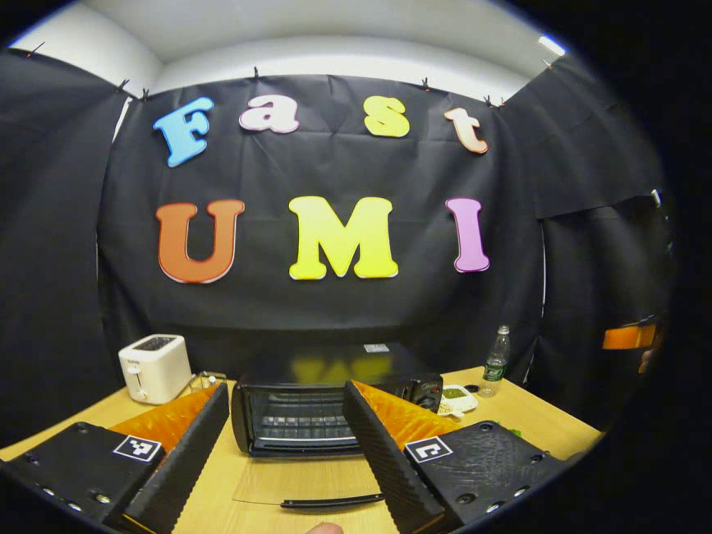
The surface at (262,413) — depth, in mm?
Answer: 380 mm.
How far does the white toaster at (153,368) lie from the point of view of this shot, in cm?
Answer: 38.4 cm.
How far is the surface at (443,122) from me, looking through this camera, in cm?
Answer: 90.4 cm.
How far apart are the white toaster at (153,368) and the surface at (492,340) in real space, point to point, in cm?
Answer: 102.0 cm.
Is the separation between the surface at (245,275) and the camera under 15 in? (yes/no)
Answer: No.
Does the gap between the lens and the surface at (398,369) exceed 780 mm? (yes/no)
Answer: No.
